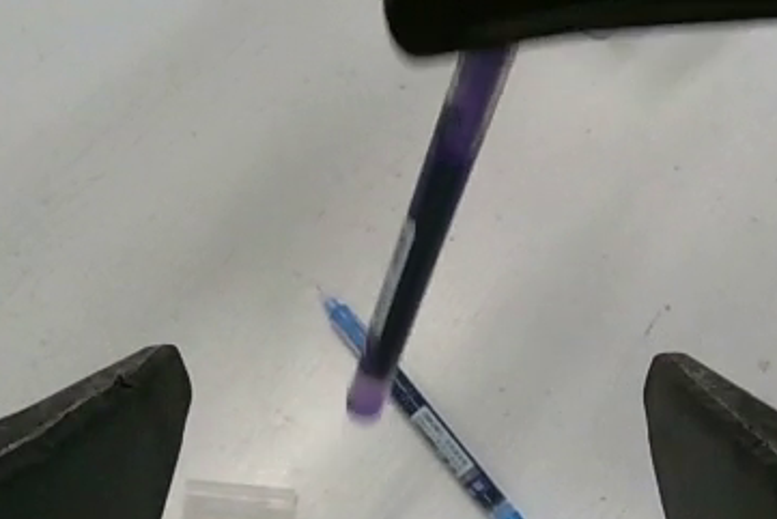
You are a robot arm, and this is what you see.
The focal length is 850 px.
Question: How much approach distance remains between the fingertips and the thin purple pen near (481,74)? Measure in inches. Answer in JSON.
Answer: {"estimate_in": 1.6}

Question: is the blue pen near (504,515) left of the jaws
Answer in JSON.
Answer: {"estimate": false}

Question: What forward distance along the gripper's pointing direction separates the fingertips from the blue pen near (504,515)? Measure in inches. Answer in JSON.
Answer: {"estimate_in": 2.0}

Question: Lateral shift needed to align the end effector with the thin purple pen near (481,74)? Measure in inches. Answer in JSON. Positive means right.
Answer: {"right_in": 0.5}

